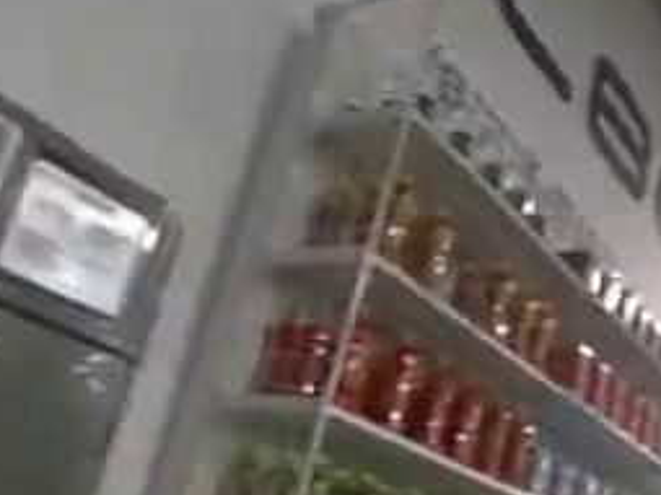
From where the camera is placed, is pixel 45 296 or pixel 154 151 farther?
pixel 154 151

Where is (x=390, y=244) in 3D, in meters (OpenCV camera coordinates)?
(0.138, -0.004, 1.932)

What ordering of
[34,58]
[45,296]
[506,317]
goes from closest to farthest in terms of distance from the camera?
[45,296]
[34,58]
[506,317]

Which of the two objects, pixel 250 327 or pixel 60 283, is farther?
pixel 250 327

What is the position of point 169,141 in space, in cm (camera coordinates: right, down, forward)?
(-31.3, -21.0, 186.0)

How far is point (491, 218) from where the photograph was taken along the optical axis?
2.164 meters

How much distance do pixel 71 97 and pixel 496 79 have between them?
5.018ft

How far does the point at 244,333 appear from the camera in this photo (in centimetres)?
190.0

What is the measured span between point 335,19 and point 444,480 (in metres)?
1.145

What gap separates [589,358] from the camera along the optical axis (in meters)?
2.538

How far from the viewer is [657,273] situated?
12.497 feet

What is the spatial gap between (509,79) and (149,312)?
2.341 metres

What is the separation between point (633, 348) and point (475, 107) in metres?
0.975

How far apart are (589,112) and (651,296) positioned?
3.166ft

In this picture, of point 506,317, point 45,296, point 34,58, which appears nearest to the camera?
point 45,296

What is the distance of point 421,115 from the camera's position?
1867 mm

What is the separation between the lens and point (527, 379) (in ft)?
7.377

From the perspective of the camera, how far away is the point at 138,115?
1.812m

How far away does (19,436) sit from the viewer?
2.133ft

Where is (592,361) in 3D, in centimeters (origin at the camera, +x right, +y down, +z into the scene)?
(80.7, 34.8, 254.9)

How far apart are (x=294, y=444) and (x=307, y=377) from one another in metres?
0.142

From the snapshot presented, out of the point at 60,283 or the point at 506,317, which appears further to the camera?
the point at 506,317

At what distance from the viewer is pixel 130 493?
1751mm
